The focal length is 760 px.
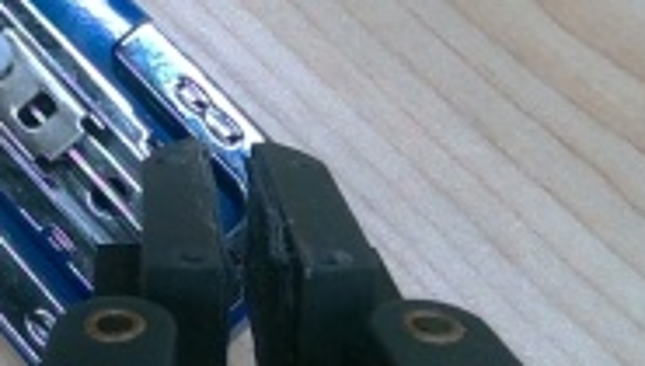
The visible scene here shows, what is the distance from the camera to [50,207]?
0.109 metres

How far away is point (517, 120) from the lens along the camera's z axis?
154 mm

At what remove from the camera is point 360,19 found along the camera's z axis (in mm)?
153

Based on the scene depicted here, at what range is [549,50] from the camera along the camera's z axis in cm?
15.8

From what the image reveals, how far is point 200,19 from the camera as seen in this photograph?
0.147 metres

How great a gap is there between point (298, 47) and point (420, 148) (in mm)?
30

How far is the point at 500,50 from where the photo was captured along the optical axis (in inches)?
6.16

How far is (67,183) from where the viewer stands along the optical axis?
0.359 feet

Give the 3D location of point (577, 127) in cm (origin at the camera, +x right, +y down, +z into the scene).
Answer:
(4.7, -1.1, 15.6)

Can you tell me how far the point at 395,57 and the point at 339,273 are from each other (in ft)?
0.282

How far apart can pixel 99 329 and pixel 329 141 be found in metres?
0.088

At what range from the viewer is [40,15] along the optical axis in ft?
0.390

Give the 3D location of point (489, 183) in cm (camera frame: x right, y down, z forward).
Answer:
(3.0, 0.0, 15.0)

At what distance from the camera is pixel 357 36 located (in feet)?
0.499

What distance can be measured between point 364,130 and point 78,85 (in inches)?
2.22

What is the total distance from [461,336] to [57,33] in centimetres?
8.3

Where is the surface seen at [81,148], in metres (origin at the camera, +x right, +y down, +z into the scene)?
(-0.036, -0.005, 0.111)
